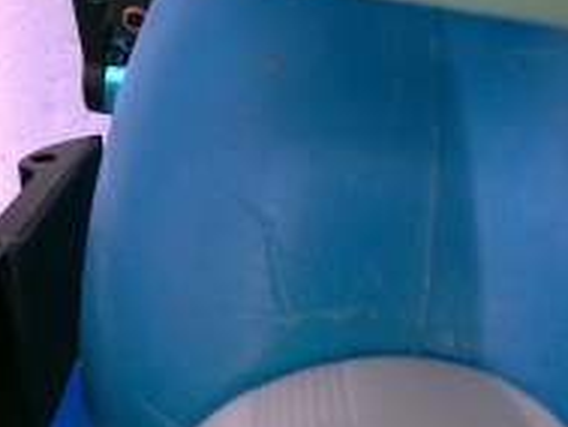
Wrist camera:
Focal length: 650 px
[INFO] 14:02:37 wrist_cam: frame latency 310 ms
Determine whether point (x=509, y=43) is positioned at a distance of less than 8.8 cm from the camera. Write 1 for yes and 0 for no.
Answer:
1
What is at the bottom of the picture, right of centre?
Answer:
It is a smooth, pale grey rounded thing with some fine ridges on it.
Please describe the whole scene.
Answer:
A large, smooth blue surface with creases or scratches fills most of the view. A pale grey rounded shape sits at the bottom, and black parts that look like the gripper's are along the left edge. Behind them is a pale pinkish-purple background.
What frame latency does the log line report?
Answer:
The log line reports a frame latency of 310 ms.
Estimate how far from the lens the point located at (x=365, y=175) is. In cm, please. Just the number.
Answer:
6.3
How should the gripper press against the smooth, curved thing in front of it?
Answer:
Gently, to avoid more scratches.
